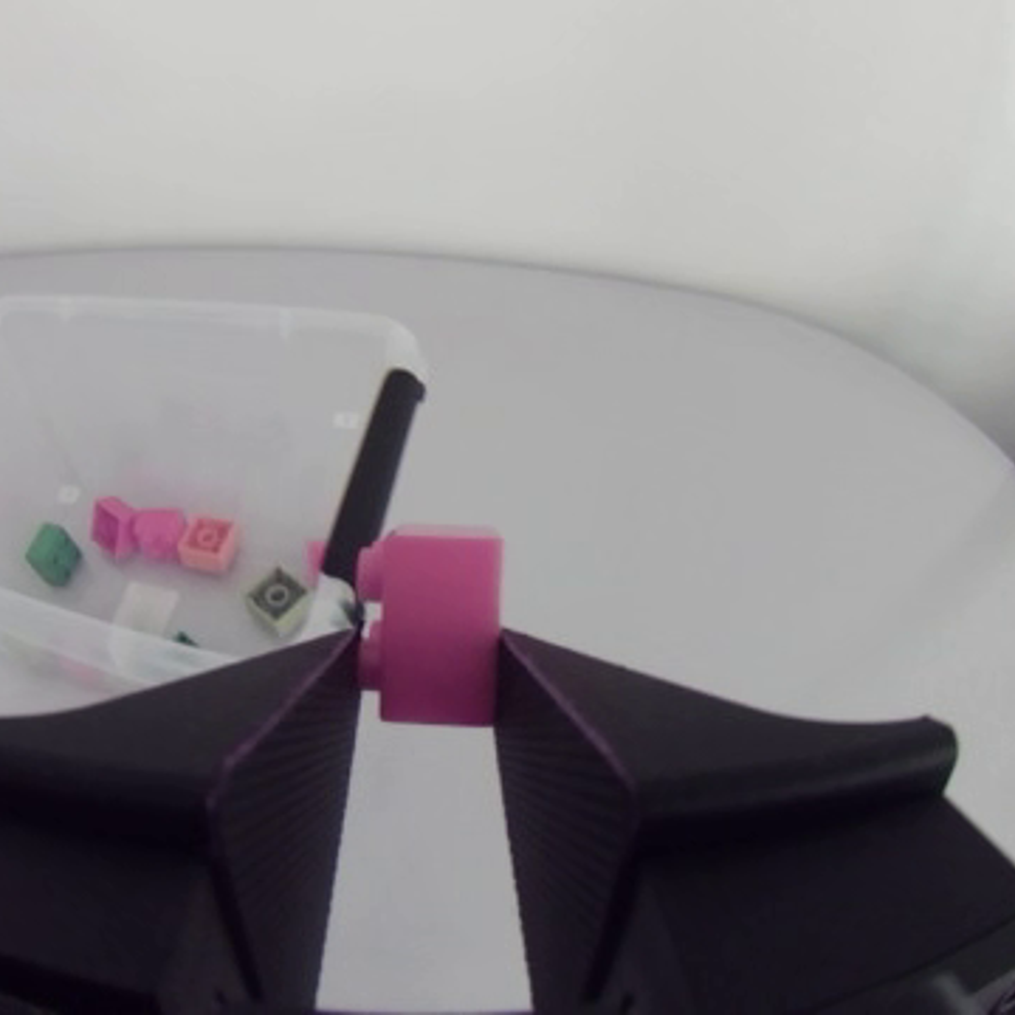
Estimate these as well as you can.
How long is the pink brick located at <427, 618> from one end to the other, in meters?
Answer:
0.033 meters
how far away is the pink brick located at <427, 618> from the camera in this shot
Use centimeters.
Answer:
10.5 centimeters
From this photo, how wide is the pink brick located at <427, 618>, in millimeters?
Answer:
21 millimeters
